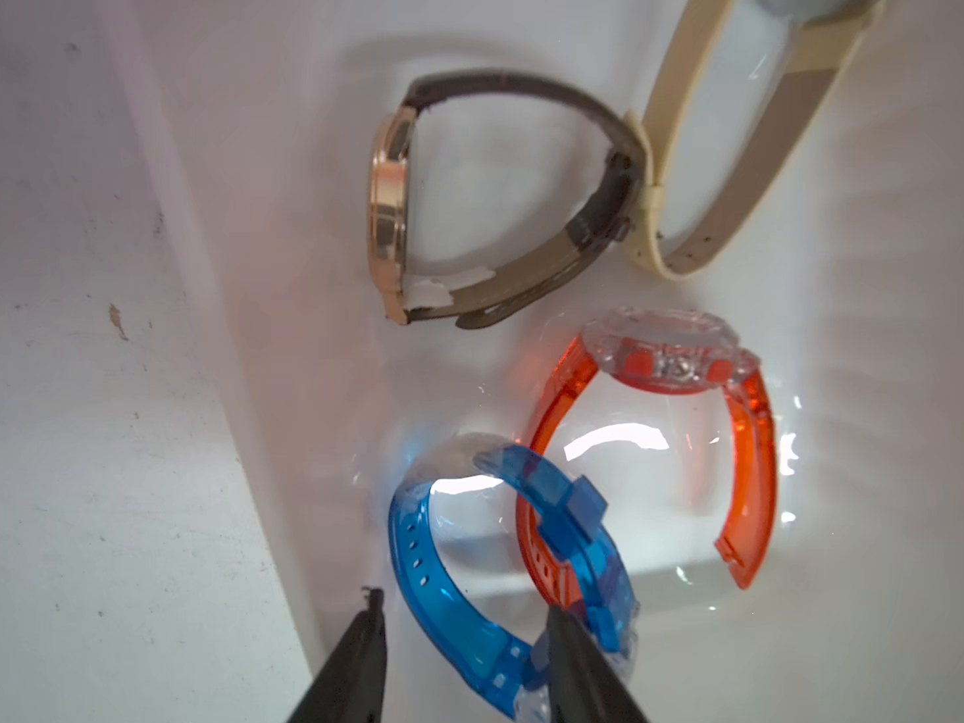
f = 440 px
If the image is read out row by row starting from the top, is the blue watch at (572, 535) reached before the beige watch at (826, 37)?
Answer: no
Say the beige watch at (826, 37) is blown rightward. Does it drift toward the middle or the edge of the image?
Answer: the edge
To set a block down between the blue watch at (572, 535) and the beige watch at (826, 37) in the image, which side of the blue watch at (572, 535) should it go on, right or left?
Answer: right
